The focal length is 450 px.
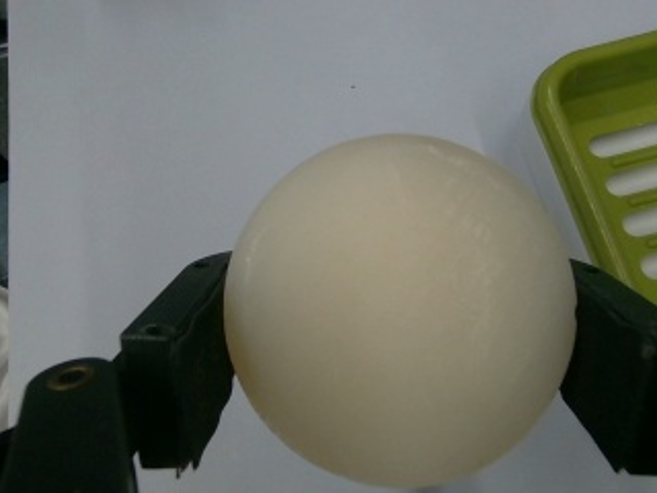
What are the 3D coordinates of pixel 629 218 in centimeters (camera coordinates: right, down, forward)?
(12.0, -1.1, 17.3)

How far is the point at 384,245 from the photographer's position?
7.1 cm

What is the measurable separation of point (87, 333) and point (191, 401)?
0.150 metres

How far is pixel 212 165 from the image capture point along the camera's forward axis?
211 mm

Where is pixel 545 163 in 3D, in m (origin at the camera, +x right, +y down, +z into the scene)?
(0.085, -0.033, 0.172)

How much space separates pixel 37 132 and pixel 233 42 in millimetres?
109

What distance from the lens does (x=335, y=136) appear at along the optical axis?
20.7 cm

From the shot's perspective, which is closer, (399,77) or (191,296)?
(191,296)

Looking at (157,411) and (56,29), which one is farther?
(56,29)

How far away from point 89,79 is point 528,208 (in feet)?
0.787

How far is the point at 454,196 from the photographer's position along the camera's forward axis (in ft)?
0.233

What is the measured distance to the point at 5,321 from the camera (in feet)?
0.965

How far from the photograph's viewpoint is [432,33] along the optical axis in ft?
0.710

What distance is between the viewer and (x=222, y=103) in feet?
0.723

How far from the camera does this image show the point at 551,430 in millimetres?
161

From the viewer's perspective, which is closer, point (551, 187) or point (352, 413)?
point (352, 413)

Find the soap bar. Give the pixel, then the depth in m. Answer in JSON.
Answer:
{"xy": [401, 311], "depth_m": 0.071}

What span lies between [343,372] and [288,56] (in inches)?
7.52
